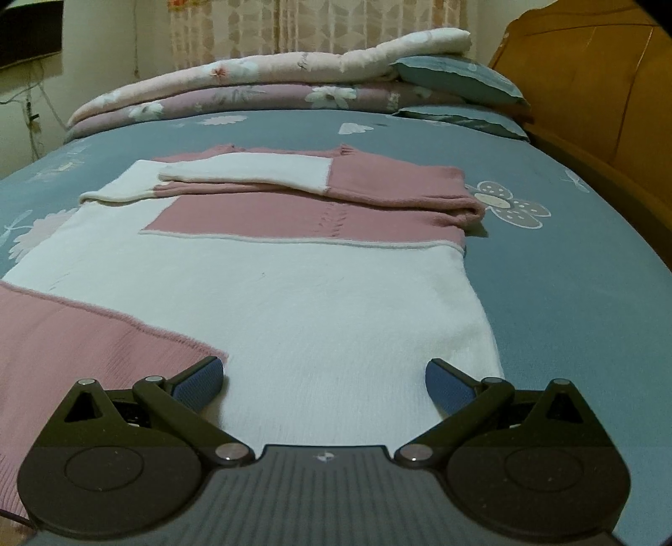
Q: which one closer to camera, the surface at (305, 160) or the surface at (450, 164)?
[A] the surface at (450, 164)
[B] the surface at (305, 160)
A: [B] the surface at (305, 160)
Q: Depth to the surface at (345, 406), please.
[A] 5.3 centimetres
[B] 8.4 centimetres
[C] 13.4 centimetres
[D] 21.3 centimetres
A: [C] 13.4 centimetres
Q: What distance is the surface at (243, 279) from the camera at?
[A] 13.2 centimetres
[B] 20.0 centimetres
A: [B] 20.0 centimetres
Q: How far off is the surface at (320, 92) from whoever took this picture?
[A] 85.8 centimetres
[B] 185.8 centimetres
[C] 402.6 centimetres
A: [A] 85.8 centimetres
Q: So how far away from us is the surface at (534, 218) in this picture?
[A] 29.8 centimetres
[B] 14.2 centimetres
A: [A] 29.8 centimetres
